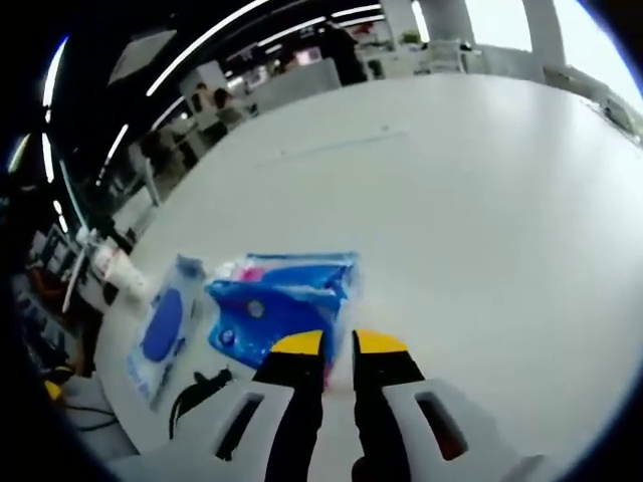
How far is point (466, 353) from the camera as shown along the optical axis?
0.101 metres

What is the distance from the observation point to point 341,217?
0.221m

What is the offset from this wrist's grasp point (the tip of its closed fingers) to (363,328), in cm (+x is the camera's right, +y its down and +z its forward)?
(1.1, 1.1, 1.2)

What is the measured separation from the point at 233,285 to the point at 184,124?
4.449m

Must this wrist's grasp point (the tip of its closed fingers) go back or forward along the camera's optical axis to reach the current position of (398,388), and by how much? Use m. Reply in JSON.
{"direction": "back", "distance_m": 0.075}

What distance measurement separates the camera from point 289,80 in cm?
82.8

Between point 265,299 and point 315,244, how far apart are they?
0.251 ft

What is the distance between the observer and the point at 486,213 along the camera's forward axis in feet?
0.532

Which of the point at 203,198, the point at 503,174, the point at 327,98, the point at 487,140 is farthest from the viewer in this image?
the point at 327,98

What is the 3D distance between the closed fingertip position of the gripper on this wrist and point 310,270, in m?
0.056

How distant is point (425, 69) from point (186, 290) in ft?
10.889

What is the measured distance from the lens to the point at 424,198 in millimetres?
201

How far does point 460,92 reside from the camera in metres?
0.393

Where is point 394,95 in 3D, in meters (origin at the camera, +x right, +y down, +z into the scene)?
(0.167, -0.375, 0.467)

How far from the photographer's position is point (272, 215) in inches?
10.44

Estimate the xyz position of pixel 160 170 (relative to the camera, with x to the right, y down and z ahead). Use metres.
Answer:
(-3.354, -1.272, 3.016)

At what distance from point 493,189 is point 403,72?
3.017 m

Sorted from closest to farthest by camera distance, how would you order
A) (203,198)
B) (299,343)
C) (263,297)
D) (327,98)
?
(299,343) → (263,297) → (203,198) → (327,98)

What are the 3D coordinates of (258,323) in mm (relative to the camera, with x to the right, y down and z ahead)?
(-57, 69, 150)

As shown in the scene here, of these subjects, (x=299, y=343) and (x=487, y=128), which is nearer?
(x=299, y=343)

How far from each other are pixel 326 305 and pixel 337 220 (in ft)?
0.343

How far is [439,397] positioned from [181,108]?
4917mm

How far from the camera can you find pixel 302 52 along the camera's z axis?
84.67 inches

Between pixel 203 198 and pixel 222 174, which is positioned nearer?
pixel 203 198

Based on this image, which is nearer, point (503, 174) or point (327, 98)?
point (503, 174)

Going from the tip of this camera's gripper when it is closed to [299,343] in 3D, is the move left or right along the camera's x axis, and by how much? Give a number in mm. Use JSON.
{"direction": "left", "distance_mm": 26}

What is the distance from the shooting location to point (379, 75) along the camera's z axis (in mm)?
2209
